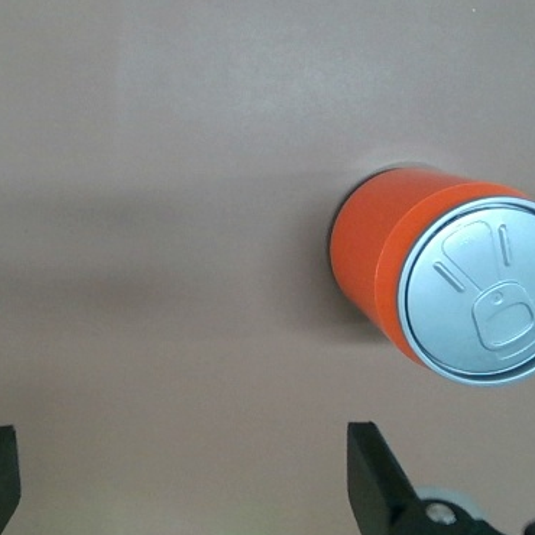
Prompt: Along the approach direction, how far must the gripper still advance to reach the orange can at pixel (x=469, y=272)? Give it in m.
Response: about 0.291 metres

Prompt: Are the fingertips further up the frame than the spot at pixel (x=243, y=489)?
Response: yes

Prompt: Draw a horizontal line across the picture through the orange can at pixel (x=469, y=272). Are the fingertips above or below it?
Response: below

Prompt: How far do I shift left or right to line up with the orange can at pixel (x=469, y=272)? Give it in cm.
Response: 21.7 centimetres to the right

